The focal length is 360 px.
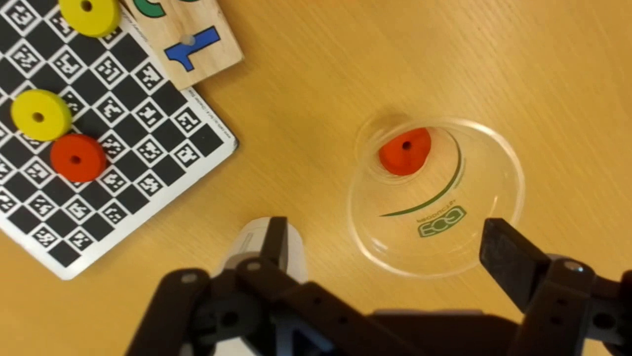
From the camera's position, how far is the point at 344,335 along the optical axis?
0.079 meters

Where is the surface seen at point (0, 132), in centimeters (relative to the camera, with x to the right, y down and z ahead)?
(-23.7, -3.6, 27.1)

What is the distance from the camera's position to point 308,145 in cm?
29.2

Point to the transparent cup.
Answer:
(445, 210)

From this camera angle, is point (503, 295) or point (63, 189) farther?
point (503, 295)

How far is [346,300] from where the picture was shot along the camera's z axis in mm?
345

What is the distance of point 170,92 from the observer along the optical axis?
27.0cm

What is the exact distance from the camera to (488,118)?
0.927 ft

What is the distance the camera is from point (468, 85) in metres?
0.274

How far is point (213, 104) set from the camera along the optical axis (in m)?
0.281

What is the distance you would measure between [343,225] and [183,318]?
0.765 feet

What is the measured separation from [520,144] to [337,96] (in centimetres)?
15.1

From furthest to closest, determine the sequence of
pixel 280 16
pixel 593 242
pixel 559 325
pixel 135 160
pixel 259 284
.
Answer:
1. pixel 593 242
2. pixel 135 160
3. pixel 280 16
4. pixel 259 284
5. pixel 559 325

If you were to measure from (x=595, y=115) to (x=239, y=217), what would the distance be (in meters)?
0.296

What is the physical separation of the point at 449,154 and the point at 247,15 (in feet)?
0.611

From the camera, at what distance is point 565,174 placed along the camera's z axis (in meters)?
0.298

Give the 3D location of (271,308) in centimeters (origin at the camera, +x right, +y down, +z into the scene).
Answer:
(-1.2, 3.4, 9.7)

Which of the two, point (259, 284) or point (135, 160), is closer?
point (259, 284)
